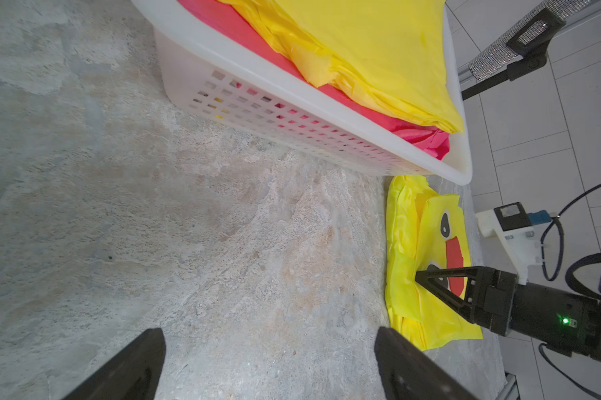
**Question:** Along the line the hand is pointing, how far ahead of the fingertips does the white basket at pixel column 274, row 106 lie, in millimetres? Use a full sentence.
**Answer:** In the pointing direction, the distance still to close between the jaws and the white basket is 93 millimetres.

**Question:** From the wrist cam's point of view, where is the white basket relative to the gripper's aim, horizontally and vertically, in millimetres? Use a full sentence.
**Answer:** Aligning the claw with the white basket in the end effector's frame takes 1 millimetre right and 74 millimetres up.

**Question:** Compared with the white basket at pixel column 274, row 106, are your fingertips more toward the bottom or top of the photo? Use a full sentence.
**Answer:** The fingertips are closer to the bottom edge than the white basket at pixel column 274, row 106.

